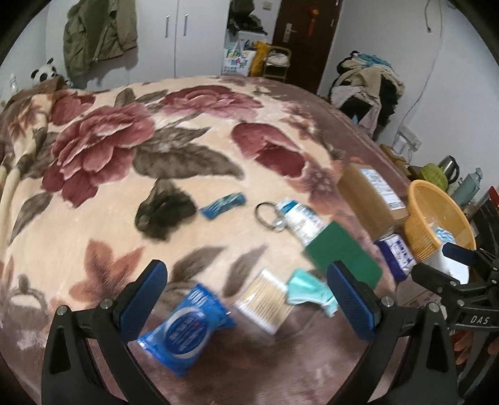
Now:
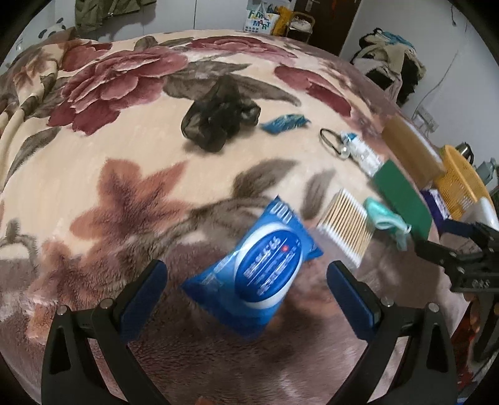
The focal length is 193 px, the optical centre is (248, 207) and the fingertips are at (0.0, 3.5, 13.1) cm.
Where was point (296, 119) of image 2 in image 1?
[231, 200]
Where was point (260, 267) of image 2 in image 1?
[179, 334]
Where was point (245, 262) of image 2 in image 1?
[170, 330]
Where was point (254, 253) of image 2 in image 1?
[175, 325]
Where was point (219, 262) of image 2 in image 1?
[158, 327]
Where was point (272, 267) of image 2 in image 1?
[187, 335]
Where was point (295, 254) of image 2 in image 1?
[203, 328]
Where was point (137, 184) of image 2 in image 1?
[110, 265]
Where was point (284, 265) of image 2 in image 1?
[195, 335]
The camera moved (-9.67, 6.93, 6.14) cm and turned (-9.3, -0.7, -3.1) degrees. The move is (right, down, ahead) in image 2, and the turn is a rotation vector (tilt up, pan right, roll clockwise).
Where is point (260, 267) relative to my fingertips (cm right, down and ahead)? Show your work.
In image 1: (179, 334)
Lens distortion: too large to triangulate
Depth by eye ≈ 14.4 cm
Right of the camera = (x − centre x) × depth / focal length = (260 − 248) × 14.4 / 193 = 0.9 cm
Down from the camera = (y − centre y) × depth / focal length = (267 − 207) × 14.4 / 193 = 4.5 cm
From the fingertips = (right, down, depth) − fingertips = (0.9, 4.5, 14.4) − (0.0, 3.5, 13.1) = (0.9, 1.0, 1.3) cm
Between the fingers? maybe
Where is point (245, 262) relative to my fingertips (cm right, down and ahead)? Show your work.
In image 1: (170, 330)
Lens distortion: too large to triangulate
Depth by eye ≈ 14.3 cm
Right of the camera = (x − centre x) × depth / focal length = (245 − 248) × 14.3 / 193 = -0.2 cm
Down from the camera = (y − centre y) × depth / focal length = (262 − 207) × 14.3 / 193 = 4.1 cm
From the fingertips = (right, down, depth) − fingertips = (-0.2, 4.1, 14.3) − (0.0, 3.5, 13.1) = (-0.2, 0.6, 1.2) cm
Between the fingers? maybe
